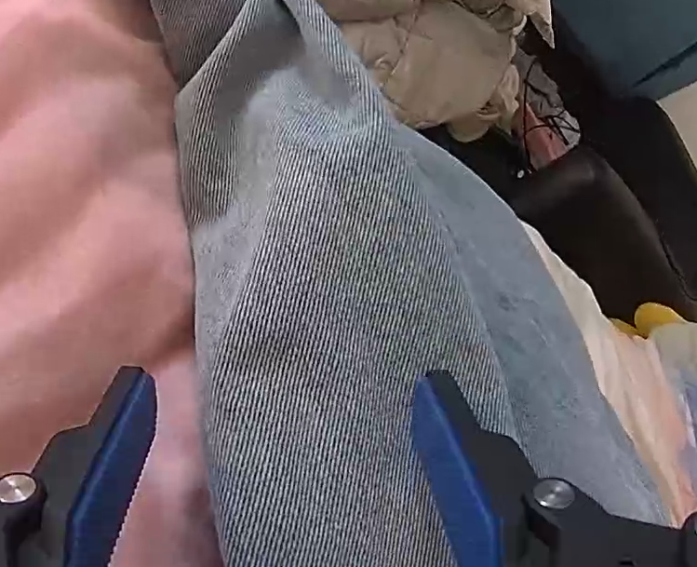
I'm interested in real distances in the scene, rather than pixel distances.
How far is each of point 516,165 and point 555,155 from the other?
210mm

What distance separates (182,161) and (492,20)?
694 mm

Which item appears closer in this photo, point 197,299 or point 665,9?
point 197,299

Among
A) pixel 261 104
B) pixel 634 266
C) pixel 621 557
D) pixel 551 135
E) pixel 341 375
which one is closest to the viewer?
pixel 621 557

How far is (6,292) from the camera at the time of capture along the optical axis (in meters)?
0.111

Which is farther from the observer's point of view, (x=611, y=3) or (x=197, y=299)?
(x=611, y=3)

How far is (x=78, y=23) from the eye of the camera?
0.135 m

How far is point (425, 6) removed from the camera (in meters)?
0.642

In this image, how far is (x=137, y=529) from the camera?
0.117m

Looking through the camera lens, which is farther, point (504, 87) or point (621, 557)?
point (504, 87)

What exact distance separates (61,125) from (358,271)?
83mm

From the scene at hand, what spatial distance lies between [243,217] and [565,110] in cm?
138.8

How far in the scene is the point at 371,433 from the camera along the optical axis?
0.125 metres

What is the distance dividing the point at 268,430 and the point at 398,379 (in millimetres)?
31

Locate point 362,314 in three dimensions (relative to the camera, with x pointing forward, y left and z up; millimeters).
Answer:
(130, -3, -7)

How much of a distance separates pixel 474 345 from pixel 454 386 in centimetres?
2.1

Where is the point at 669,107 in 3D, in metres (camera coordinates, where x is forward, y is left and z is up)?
(1.399, -0.940, 0.475)

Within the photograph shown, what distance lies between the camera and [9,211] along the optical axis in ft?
0.374

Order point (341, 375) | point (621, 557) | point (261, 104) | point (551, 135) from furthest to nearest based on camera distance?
point (551, 135) > point (261, 104) > point (341, 375) > point (621, 557)

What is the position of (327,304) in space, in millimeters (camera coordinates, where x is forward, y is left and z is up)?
(130, 5, -5)

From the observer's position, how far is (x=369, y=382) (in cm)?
12.8

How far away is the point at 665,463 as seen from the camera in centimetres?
43.7

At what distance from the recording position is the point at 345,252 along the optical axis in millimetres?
132
